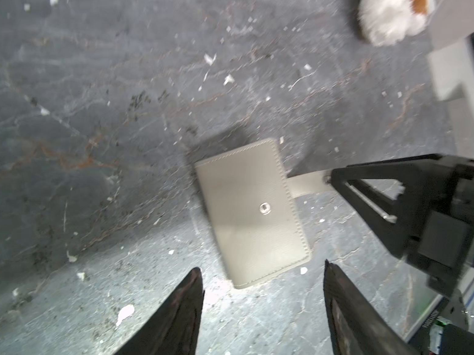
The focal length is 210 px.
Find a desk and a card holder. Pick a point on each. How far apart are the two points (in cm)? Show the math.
Desk: pixel (100, 116), depth: about 15.3 cm
Card holder: pixel (251, 211), depth: about 16.9 cm
Offset across the image: about 13.2 cm
Depth offset = 16.9 - 15.3 = 1.6 cm
Total distance = sqrt(offset across the image^2 + depth offset^2) = sqrt(13.2^2 + 1.6^2) = 13.3 cm
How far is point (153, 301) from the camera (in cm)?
15.4
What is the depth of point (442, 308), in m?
0.33
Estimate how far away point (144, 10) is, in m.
0.18
